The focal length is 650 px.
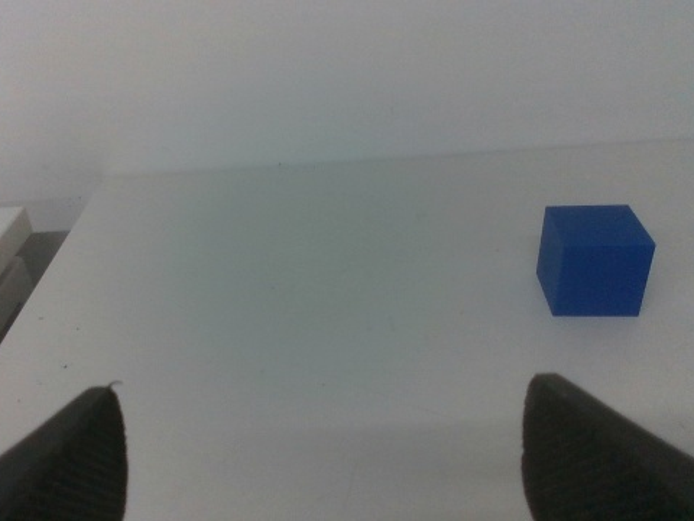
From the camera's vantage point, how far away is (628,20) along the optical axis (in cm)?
58.2

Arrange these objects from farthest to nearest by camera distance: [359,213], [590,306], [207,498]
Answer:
[359,213] > [590,306] > [207,498]

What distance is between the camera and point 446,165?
61.5cm

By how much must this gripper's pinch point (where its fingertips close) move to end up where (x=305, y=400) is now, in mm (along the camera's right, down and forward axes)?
(-20, 49, 246)

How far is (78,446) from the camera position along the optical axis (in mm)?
95

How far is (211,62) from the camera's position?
1.914 ft

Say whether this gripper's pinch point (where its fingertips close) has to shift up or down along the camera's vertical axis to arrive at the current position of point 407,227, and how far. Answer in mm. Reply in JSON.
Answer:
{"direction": "up", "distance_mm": 55}

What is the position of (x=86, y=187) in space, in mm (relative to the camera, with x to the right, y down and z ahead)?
(-261, -73, 642)

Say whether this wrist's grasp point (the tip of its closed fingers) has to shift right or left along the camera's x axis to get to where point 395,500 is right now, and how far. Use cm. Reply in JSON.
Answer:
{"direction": "right", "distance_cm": 2.6}

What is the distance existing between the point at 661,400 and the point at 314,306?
20.9 cm

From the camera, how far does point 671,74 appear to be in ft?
1.996

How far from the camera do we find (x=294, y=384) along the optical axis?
0.376 meters

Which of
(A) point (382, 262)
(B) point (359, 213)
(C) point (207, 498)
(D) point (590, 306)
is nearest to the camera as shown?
(C) point (207, 498)

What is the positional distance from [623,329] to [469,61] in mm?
295

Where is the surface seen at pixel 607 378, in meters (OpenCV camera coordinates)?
(0.143, 0.065, 0.370)

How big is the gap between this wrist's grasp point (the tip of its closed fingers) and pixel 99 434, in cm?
4.0

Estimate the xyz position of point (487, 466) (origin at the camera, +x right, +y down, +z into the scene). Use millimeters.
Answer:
(68, 100, 323)

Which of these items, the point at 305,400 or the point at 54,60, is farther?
the point at 54,60

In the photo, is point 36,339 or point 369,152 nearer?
point 36,339

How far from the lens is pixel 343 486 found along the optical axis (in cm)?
31.5

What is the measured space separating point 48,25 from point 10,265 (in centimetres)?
21.2

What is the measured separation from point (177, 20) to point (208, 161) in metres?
0.131

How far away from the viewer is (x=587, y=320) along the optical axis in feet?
1.356

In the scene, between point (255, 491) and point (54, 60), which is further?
point (54, 60)

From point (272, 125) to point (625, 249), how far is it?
0.346 metres

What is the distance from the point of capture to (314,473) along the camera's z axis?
322 millimetres

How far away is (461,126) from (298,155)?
0.157 m
